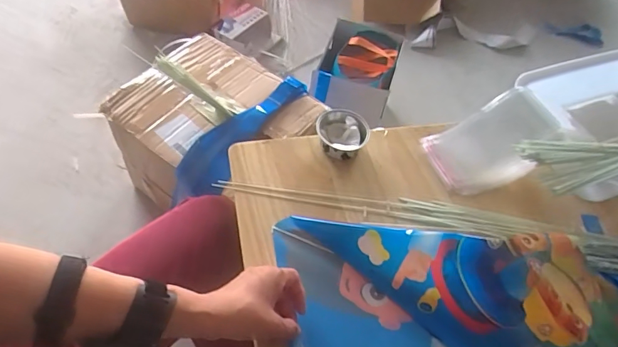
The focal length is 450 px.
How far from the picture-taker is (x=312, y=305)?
0.558m

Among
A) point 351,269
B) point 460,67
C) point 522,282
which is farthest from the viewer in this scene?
point 460,67

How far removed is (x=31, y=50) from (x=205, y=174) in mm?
1132

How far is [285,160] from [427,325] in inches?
12.36

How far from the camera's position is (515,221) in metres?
0.660

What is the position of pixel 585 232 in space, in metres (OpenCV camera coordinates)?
(0.406, 0.086, 0.663)

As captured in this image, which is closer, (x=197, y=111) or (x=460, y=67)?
(x=197, y=111)

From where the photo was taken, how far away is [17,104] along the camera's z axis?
143.5 cm

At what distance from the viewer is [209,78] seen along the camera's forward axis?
1.082 m

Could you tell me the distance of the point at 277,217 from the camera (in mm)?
635

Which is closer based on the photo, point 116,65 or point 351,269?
point 351,269

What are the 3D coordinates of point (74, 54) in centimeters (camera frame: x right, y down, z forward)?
(-83.7, -42.6, 160.8)

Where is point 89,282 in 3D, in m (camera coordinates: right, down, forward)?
(-0.196, 0.097, 0.402)

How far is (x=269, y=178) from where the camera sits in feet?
2.257

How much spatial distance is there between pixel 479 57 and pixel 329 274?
1494mm

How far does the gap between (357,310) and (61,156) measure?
1.134m

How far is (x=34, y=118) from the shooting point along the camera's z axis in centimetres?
142.3

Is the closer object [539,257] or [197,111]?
[539,257]

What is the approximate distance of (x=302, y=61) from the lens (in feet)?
5.377

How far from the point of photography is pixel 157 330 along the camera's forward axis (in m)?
0.409

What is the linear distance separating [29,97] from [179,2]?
23.11 inches

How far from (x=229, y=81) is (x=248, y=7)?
0.707 metres

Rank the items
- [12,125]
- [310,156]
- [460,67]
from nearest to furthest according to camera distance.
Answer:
[310,156]
[12,125]
[460,67]
